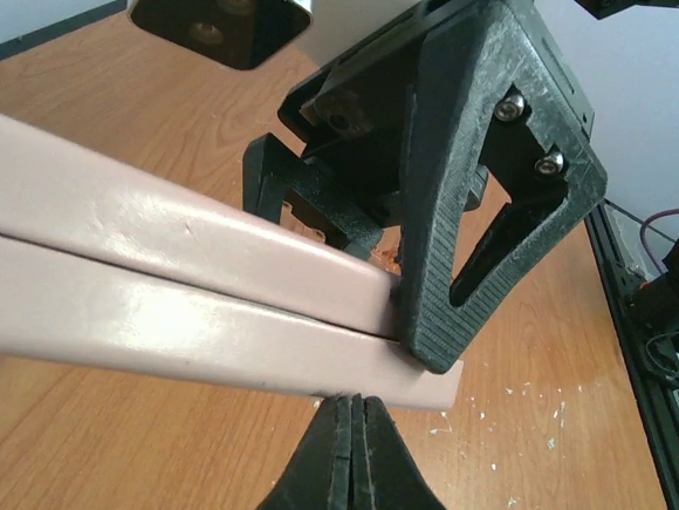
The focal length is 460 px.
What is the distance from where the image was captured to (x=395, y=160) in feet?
0.550

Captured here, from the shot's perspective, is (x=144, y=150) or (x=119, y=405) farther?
(x=144, y=150)

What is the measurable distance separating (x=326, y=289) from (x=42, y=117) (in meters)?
0.399

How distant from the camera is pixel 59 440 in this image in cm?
24.2

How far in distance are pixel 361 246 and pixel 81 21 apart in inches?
19.44

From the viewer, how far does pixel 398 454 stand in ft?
0.223

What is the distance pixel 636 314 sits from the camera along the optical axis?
57.0cm

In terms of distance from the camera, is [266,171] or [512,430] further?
[512,430]

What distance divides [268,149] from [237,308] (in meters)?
0.103

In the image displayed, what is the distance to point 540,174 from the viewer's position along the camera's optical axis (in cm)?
12.0

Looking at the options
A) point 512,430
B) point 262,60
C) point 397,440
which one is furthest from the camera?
point 512,430

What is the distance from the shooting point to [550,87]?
10.9cm

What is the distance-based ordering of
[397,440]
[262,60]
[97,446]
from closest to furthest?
[397,440] → [262,60] → [97,446]

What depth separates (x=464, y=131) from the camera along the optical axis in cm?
9.8

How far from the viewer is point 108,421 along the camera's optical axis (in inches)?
10.14

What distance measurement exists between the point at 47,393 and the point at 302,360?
237 millimetres

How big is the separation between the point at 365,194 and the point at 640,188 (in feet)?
2.658

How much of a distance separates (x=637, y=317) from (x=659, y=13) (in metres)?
0.431

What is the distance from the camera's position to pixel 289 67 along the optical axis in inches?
24.65

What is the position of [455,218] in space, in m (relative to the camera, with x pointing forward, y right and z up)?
(0.101, 0.026, 0.008)

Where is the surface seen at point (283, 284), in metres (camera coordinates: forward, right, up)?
(0.083, -0.010, -0.005)

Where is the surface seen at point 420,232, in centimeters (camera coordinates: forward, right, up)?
(9.9, 1.8, 0.5)

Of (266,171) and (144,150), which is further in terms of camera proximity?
(144,150)
